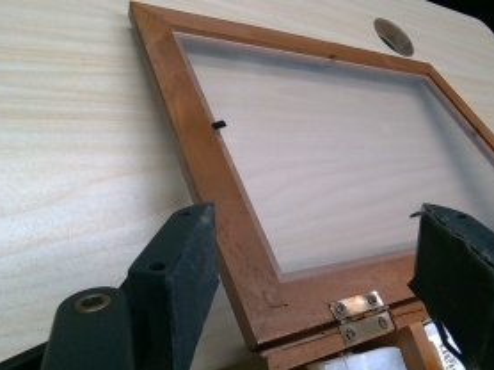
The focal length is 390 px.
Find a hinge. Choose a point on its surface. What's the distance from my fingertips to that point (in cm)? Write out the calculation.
Where the fingertips would meet: at (318, 239), depth ≈ 11.4 cm
Hinge: at (359, 312), depth ≈ 14.0 cm
Ahead = object depth - fingertip depth = 14.0 - 11.4 = 2.6 cm
Right of the fingertips ≈ 1.7 cm
Down from the fingertips ≈ 2.8 cm
Straight-line distance = √(ahead² + right² + down²) = √(2.6² + 1.7² + 2.8²) = 4.2 cm
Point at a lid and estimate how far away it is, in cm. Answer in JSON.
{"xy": [331, 137], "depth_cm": 25.5}
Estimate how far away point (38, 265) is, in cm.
14.1
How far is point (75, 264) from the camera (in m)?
0.148
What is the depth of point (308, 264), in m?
0.199
